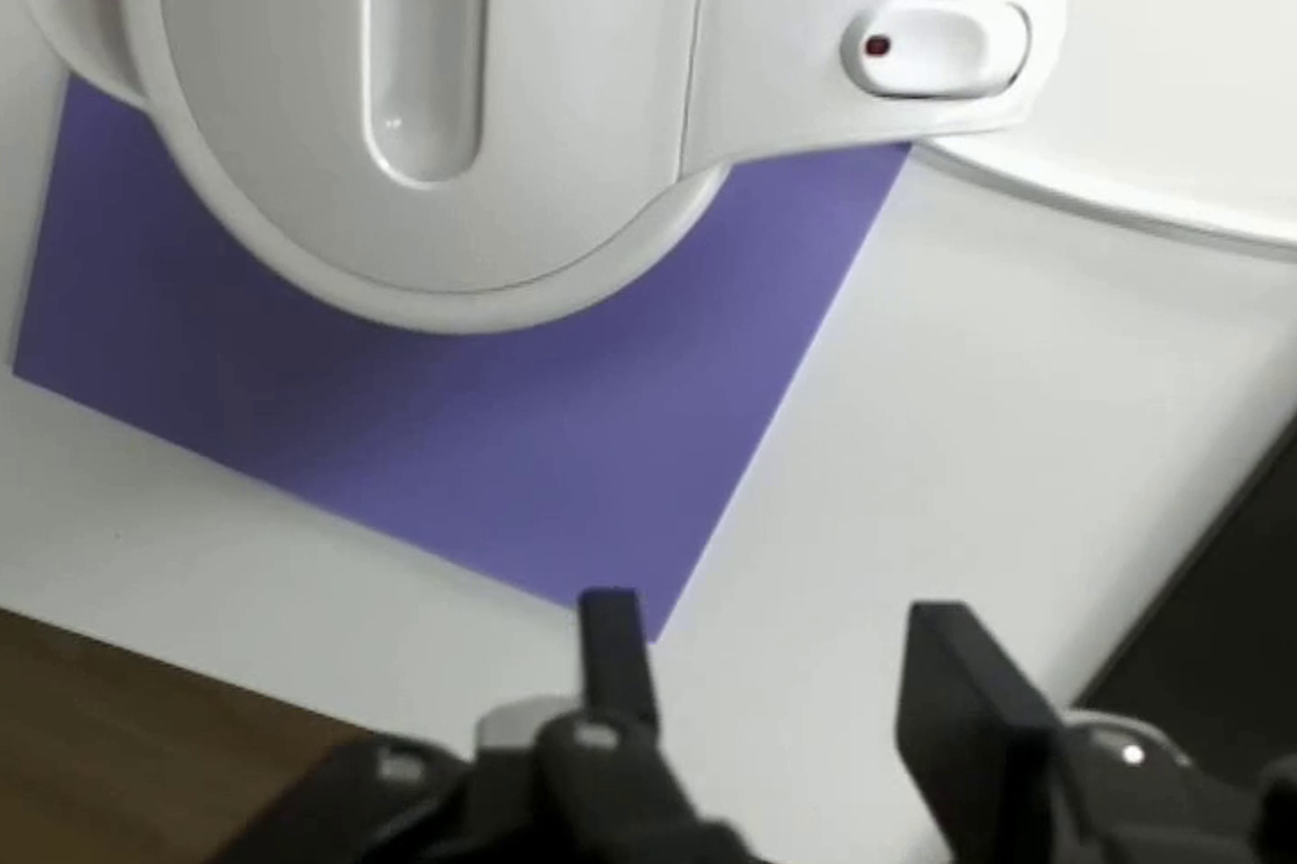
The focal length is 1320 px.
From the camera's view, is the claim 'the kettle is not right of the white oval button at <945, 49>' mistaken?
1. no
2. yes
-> 1.
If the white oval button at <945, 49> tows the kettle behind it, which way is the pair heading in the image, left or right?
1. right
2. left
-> 1.
